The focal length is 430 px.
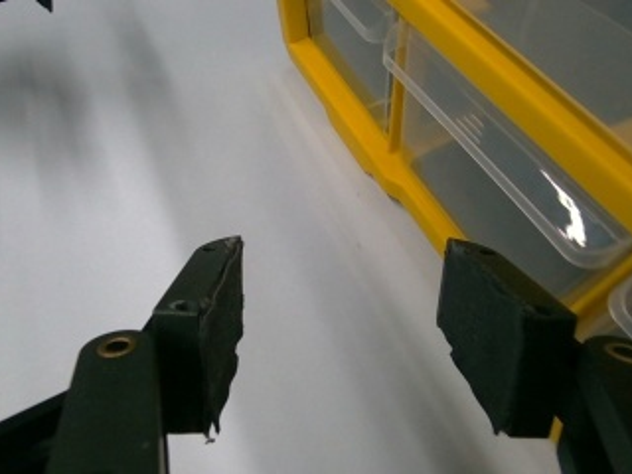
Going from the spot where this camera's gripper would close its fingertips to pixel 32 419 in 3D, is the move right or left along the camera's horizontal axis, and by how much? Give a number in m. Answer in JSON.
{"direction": "left", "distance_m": 0.046}

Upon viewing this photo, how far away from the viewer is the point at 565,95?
12.0 centimetres

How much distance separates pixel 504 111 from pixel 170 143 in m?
0.235

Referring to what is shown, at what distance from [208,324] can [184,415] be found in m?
0.016

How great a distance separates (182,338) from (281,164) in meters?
0.220

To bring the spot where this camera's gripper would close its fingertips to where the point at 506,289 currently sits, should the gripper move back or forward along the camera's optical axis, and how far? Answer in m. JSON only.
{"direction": "back", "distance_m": 0.035}

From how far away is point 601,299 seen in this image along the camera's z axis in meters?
0.143

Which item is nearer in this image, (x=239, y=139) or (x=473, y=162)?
(x=473, y=162)

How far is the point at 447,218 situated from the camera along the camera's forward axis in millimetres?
219

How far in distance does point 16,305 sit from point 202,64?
22.2 centimetres

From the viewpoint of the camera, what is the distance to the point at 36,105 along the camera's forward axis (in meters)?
0.339

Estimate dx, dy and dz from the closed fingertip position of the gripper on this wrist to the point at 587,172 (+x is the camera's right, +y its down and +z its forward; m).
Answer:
(0.068, -0.024, 0.005)

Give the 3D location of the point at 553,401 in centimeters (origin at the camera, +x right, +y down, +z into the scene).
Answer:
(4.1, 2.8, 7.4)

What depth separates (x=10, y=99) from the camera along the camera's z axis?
0.345 meters

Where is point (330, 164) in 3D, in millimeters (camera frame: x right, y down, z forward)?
(9, -46, 276)

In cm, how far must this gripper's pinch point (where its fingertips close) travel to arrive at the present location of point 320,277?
12.5

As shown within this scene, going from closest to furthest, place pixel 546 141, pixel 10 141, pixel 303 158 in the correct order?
pixel 546 141, pixel 303 158, pixel 10 141

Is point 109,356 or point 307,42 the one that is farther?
point 307,42

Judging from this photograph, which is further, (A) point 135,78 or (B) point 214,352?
(A) point 135,78

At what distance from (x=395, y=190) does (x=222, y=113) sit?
0.489 feet

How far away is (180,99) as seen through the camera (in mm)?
325

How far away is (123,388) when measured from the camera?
0.189 feet

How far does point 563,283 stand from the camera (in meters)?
0.161

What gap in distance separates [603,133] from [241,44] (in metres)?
0.304

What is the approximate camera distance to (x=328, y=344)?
217 millimetres

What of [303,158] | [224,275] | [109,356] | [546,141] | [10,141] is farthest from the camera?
[10,141]

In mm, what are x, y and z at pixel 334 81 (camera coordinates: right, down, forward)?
(12, -99, 276)
